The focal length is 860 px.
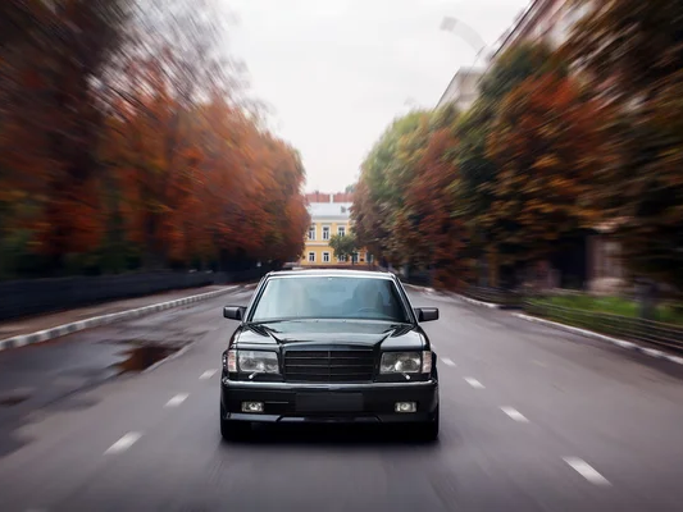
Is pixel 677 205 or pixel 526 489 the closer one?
pixel 526 489

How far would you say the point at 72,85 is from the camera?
14831 millimetres

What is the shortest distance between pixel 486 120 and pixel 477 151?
5.18 ft

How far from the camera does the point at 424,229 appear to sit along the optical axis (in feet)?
153

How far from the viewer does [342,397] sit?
6450 millimetres

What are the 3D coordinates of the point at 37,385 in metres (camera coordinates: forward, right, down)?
(10.76, -3.83, 1.64)

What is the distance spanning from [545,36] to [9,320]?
23.0 m

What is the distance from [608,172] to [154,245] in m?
30.0

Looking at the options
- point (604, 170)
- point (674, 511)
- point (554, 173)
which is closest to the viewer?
point (674, 511)

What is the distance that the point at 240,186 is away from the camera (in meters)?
35.8

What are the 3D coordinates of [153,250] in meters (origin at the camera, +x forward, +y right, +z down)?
(41.99, -9.26, -0.28)

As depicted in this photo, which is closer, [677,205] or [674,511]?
[674,511]

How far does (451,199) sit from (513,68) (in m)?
5.66

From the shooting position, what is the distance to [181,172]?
1127 inches

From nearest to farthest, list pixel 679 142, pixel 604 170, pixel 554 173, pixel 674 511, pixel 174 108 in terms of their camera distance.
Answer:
pixel 674 511
pixel 679 142
pixel 604 170
pixel 174 108
pixel 554 173

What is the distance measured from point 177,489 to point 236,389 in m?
1.27

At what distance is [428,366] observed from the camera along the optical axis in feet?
22.1

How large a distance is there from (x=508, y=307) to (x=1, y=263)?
1780 centimetres

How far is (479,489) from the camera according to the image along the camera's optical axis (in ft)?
18.0

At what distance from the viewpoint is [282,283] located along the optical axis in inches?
316

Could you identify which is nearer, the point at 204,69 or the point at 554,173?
the point at 204,69

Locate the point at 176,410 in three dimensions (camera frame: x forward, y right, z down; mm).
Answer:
(8576, -1659, 1550)

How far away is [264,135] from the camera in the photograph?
4614cm
